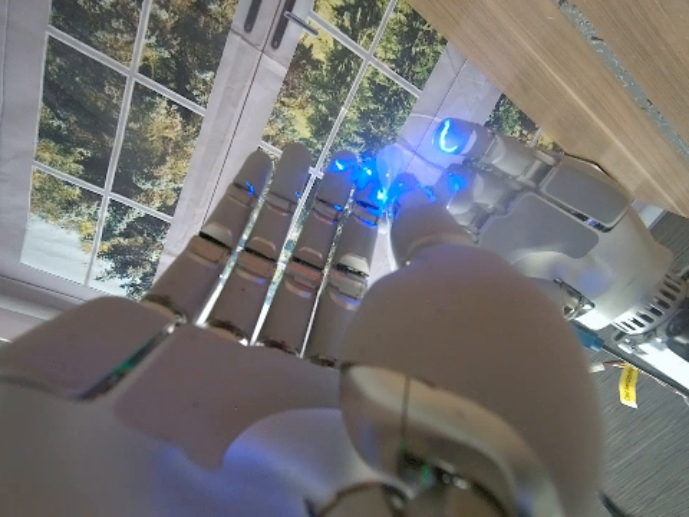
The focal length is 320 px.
The picture puts the spot at pixel (672, 131) at a depth of 44.3 cm.
As far as I can tell, the spot at pixel (237, 122) is 54.7 cm from the camera.
The spot at pixel (368, 43) is at a depth of 54.9 cm.
Of the spot at pixel (355, 118) and the spot at pixel (530, 53), the lower depth value goes to the spot at pixel (530, 53).
The camera depth at the spot at pixel (66, 128) is 48.9 cm.
Seen from the camera, the spot at pixel (284, 65) lies at a depth of 52.9 cm.
As the crow flies, the spot at pixel (284, 65) to the spot at pixel (355, 118) is 14.6 cm.
The spot at pixel (237, 122) and the spot at pixel (672, 131) are 60.0 cm apart.
